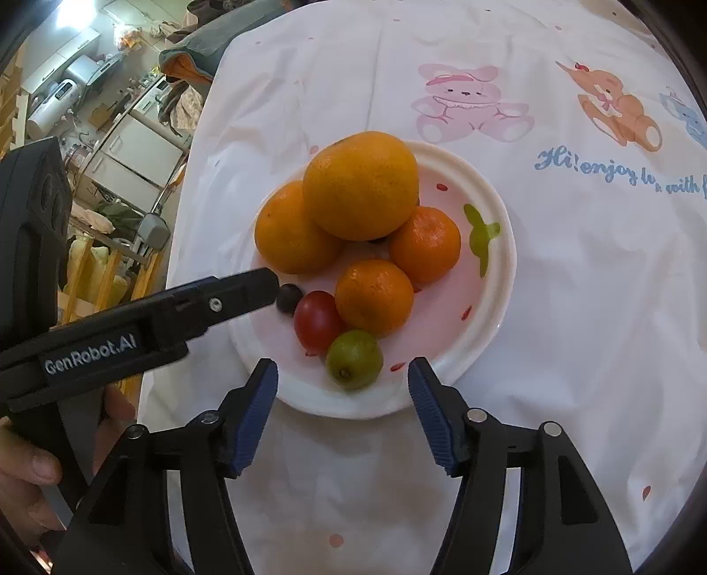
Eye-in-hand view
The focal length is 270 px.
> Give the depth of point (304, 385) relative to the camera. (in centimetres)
The camera is 15.2 centimetres from point (304, 385).
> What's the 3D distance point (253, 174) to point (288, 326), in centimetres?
About 17.8 centimetres, straight-line.
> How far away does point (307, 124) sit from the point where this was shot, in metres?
The depth is 0.252 metres.
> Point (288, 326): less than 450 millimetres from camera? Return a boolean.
true
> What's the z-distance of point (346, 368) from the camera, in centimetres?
Roughly 13.3 centimetres from the viewpoint.
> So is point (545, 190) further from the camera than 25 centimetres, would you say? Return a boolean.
false
